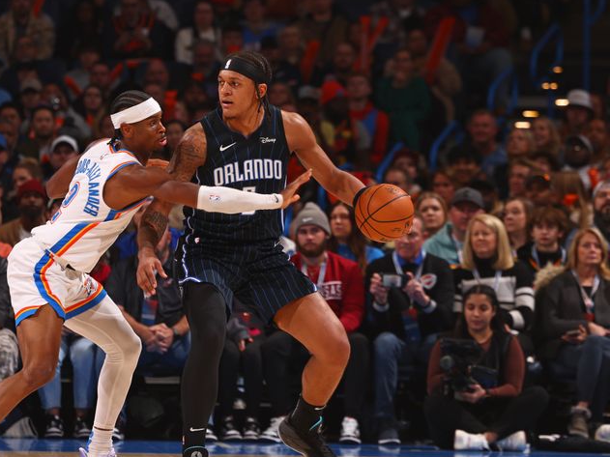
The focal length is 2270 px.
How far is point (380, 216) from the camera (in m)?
11.014
